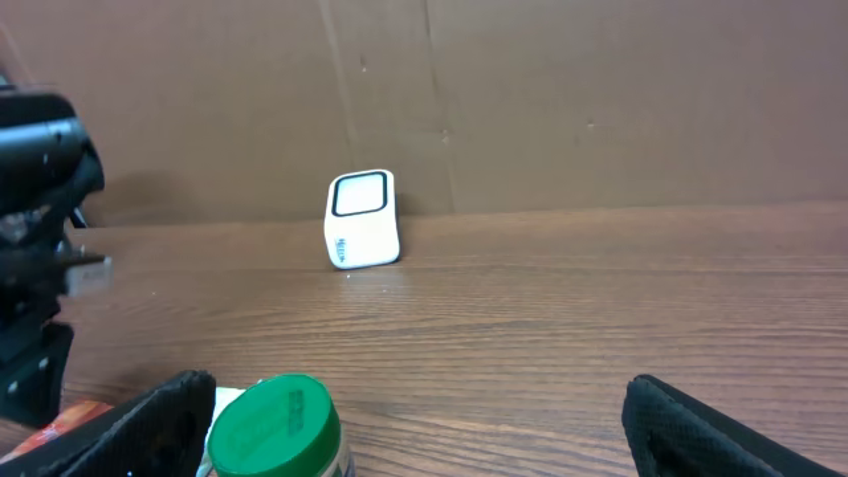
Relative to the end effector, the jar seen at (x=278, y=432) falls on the left.
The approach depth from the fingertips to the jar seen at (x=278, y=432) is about 0.086 meters.
